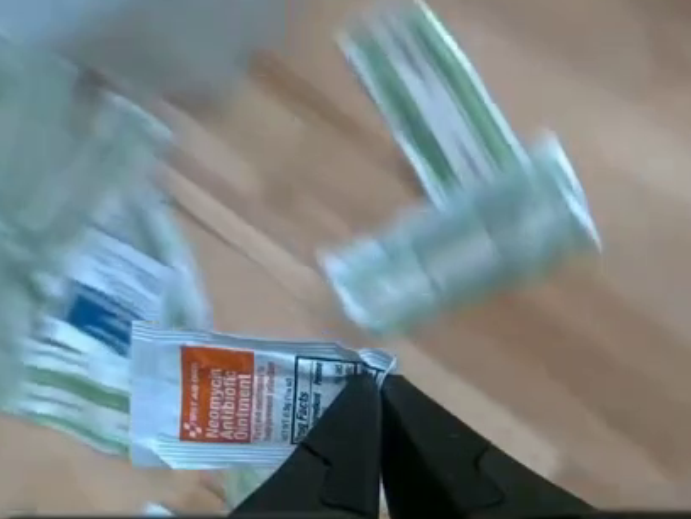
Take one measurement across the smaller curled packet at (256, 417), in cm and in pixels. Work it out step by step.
Real span ≈ 4.8 cm
Edges: (252, 463), (264, 340)
Span in the image = √((264 - 252)² + (463 - 340)²) = 124 px
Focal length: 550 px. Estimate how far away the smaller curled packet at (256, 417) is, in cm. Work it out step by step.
Distance = focal length × real span / span in the image = 550 × 4.8 / 124 = 21.3 cm
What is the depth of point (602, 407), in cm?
18.0
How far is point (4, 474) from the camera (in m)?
0.245
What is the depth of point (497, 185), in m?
0.186
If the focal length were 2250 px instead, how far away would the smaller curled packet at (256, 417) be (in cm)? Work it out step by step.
Distance = focal length × real span / span in the image = 2250 × 4.8 / 124 = 87.1 cm
